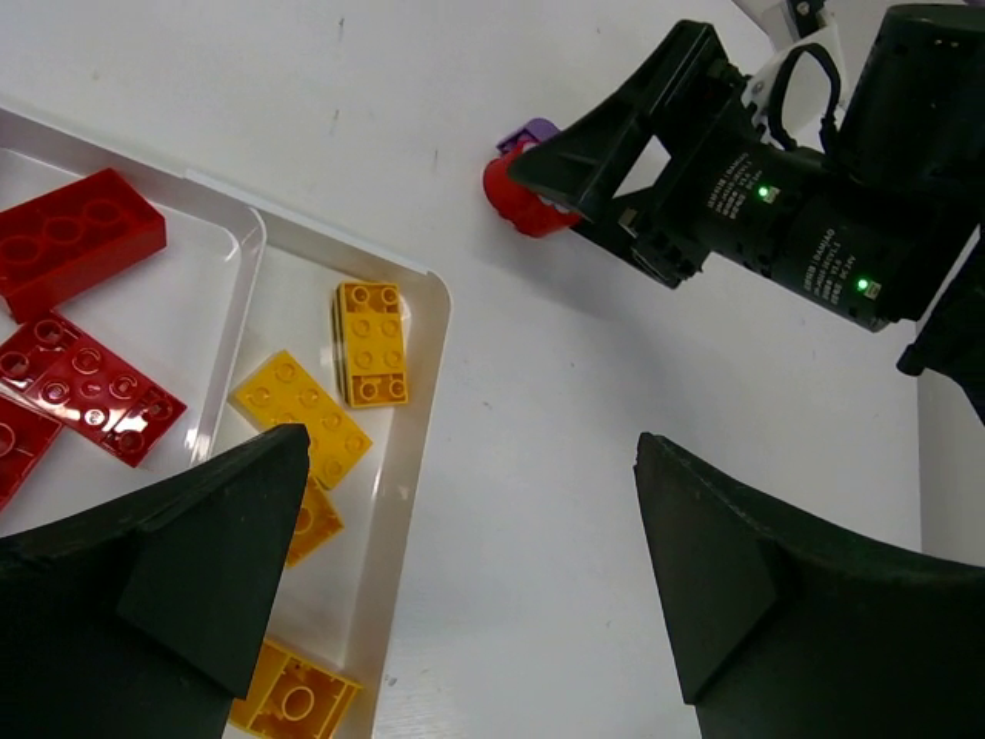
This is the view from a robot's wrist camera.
If this photo were rotated 90 degrees counterclockwise, would the white tray near column 336, row 599 end up nearer the bottom or top?
bottom

Which side of the white tray near column 336, row 599 do I nudge, left or right, so it ends up farther from the middle of the image?
right

